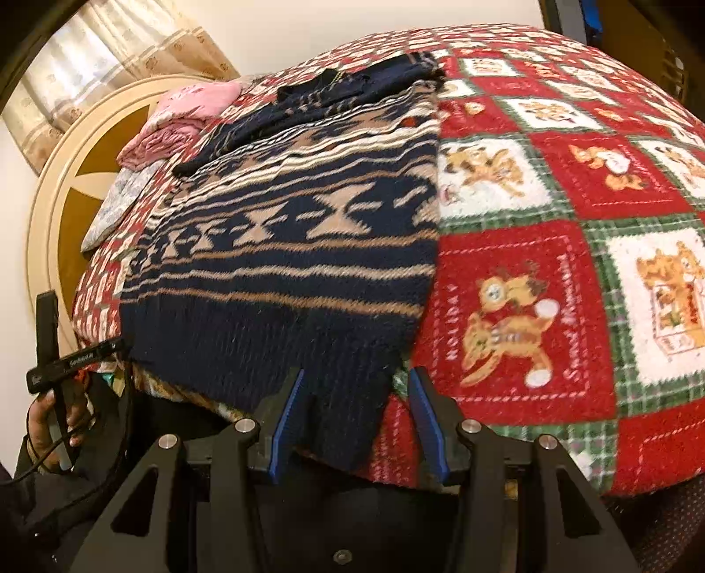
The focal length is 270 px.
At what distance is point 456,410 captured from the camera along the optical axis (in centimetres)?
8.5

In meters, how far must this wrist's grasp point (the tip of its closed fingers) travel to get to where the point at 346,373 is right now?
0.007

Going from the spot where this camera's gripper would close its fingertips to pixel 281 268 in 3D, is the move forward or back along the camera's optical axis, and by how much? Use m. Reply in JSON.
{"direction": "forward", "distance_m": 0.046}

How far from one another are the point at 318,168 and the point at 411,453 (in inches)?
8.77

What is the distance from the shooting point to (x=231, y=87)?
935 mm

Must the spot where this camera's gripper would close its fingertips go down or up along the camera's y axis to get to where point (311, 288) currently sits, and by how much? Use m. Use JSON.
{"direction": "up", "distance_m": 0.045}

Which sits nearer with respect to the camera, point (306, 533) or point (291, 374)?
point (291, 374)

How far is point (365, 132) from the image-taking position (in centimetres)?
21.6

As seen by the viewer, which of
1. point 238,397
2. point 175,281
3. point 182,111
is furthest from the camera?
point 182,111

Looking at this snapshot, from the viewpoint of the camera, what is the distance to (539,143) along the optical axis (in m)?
0.14

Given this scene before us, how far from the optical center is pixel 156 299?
244 mm

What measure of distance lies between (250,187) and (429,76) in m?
0.24

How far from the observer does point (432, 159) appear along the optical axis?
0.524 feet

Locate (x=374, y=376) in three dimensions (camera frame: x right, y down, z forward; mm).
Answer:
(9, 36, 129)

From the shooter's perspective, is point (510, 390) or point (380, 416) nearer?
point (510, 390)

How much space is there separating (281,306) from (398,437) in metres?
0.10

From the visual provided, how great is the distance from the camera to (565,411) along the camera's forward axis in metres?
0.08

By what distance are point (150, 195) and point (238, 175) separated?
578mm

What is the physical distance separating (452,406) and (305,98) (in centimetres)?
46.0

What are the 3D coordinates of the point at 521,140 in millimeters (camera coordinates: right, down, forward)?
(124, -121, 147)

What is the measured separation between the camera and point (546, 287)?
0.351ft

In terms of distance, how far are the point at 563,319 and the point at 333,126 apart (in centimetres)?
28.6

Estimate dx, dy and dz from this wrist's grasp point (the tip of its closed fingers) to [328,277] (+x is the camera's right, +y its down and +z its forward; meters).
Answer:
(-0.017, -0.052, 0.028)

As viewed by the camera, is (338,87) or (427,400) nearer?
(427,400)

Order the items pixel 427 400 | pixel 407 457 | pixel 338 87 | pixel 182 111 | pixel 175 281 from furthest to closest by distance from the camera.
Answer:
1. pixel 182 111
2. pixel 338 87
3. pixel 175 281
4. pixel 407 457
5. pixel 427 400

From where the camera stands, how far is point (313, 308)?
15.3 cm

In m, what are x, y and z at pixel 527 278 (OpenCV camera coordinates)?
(0.085, -0.012, 0.114)
